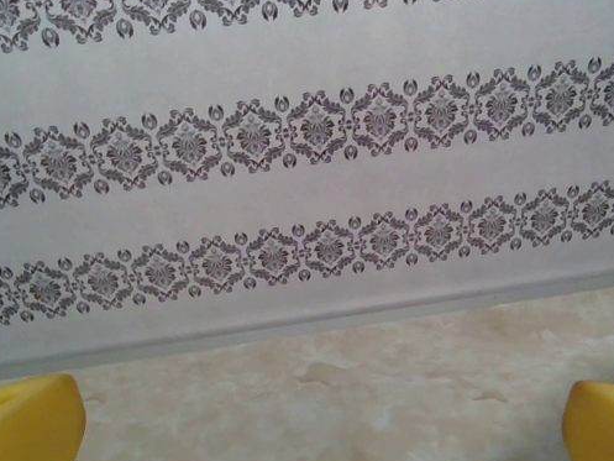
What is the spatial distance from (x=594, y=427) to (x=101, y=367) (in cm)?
50.7

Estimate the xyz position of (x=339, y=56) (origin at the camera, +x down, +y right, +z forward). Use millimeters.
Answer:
(-154, 28, 426)

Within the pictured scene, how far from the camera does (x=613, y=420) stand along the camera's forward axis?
3.08 inches

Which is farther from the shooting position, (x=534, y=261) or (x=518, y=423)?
(x=534, y=261)

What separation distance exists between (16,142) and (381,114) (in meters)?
0.33

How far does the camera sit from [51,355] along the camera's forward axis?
1.782 ft

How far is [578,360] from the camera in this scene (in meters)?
0.44

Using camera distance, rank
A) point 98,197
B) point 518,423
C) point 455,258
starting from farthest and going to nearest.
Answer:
point 455,258
point 98,197
point 518,423

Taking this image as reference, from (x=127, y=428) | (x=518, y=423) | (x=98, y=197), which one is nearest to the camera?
(x=518, y=423)

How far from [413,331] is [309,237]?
0.472 feet

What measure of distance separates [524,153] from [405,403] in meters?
0.27

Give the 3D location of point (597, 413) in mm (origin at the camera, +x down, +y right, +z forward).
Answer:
(32, 51, 83)

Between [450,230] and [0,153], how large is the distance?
44.4 cm

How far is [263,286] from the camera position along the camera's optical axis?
1.750 feet

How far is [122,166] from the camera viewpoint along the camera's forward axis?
45.6 cm

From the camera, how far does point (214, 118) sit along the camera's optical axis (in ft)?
1.45

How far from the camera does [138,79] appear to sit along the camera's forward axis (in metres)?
0.42

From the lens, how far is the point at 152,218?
48.4cm

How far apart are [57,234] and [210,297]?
0.543 ft

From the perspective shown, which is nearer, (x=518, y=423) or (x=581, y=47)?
(x=518, y=423)

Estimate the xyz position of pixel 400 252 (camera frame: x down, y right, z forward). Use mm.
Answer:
(24, 103, 530)

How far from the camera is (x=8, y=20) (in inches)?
15.27

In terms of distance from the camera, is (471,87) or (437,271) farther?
(437,271)
